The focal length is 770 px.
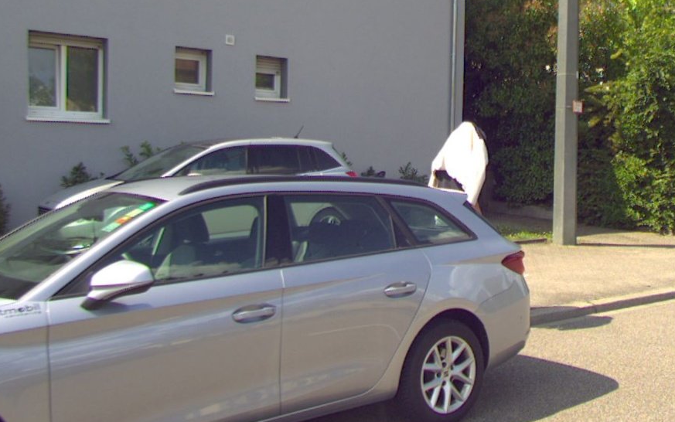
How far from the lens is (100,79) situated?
1278 centimetres

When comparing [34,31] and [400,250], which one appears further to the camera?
[34,31]

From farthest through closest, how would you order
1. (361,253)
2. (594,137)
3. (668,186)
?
(594,137) > (668,186) > (361,253)

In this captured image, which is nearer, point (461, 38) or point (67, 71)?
point (67, 71)

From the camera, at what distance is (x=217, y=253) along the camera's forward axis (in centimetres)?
479

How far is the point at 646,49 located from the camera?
15.1 metres

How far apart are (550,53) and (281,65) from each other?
602 cm

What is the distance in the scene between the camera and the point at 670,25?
17.5 metres

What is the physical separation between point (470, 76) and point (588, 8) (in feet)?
14.9

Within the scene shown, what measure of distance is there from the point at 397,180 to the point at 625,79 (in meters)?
12.7

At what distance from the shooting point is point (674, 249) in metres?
13.0

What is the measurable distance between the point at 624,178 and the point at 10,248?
1408 centimetres

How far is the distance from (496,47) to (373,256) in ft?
49.4

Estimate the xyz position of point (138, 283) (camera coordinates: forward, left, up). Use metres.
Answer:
(5.07, 1.24, -0.43)

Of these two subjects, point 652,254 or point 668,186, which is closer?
point 652,254

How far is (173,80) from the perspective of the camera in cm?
1312

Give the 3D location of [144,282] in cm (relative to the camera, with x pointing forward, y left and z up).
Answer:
(507, 120, -43)

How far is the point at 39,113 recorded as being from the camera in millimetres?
12349

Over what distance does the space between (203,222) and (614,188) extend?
13.5 meters

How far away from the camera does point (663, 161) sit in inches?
626

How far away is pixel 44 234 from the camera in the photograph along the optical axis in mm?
4645

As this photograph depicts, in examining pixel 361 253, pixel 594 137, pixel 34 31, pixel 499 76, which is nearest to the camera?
pixel 361 253

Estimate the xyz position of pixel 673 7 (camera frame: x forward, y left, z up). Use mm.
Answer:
(19881, -9180, 5363)
